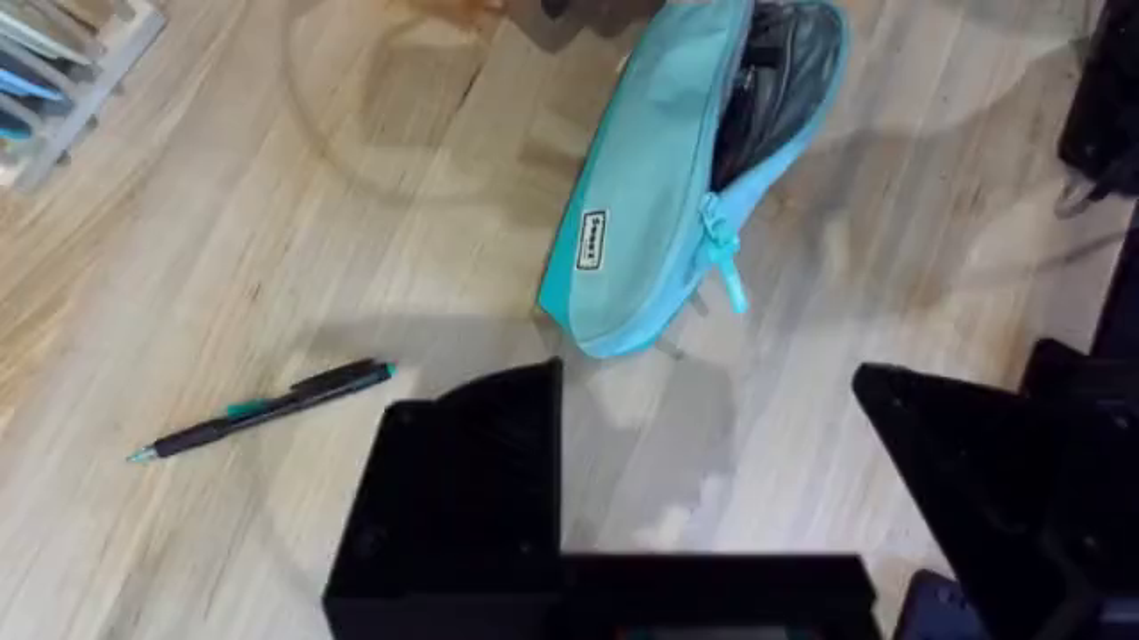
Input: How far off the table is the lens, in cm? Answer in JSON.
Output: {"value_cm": 38.6}
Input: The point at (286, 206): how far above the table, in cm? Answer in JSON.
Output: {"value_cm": 0.0}
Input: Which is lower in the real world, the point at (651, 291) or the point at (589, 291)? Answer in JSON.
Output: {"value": "point at (589, 291)"}
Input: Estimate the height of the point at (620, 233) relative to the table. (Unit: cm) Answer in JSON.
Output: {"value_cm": 5.8}
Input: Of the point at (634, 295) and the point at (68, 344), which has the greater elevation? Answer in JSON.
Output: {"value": "point at (634, 295)"}
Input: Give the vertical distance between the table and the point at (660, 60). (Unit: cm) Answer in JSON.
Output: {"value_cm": 6.6}
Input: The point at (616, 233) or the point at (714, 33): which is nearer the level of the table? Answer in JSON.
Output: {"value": "point at (616, 233)"}
